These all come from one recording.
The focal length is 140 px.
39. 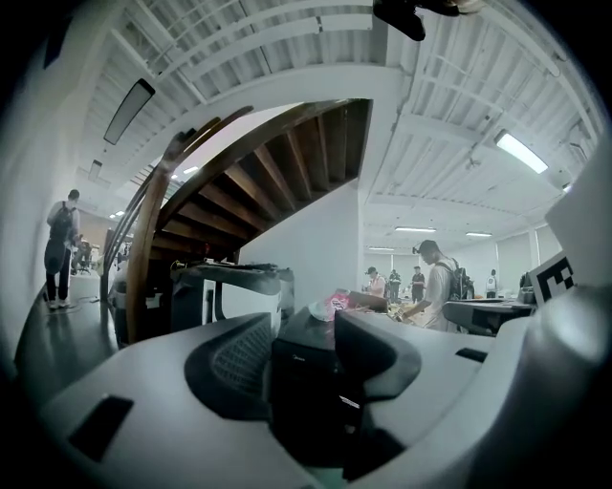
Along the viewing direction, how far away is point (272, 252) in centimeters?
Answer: I'd say 229 centimetres.
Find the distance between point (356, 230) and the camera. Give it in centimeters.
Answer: 219 centimetres or so.
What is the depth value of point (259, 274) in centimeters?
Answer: I'd say 90 centimetres.
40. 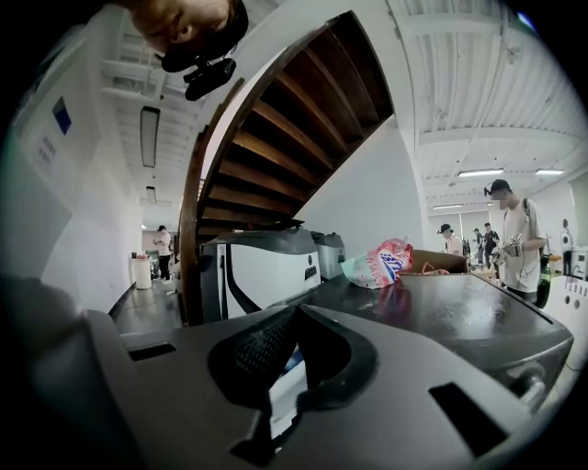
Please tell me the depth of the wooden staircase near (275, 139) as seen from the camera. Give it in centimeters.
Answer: 120 centimetres, roughly.
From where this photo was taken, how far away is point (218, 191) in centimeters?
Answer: Maybe 133 centimetres.
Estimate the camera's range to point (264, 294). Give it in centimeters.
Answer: I'd say 55 centimetres.
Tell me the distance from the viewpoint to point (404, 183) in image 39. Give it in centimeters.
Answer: Roughly 241 centimetres from the viewpoint.
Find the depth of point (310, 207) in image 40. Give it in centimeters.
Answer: 208 centimetres, roughly.
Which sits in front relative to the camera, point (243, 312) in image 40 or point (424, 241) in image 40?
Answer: Looks like point (243, 312) in image 40.
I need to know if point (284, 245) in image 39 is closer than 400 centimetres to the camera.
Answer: yes
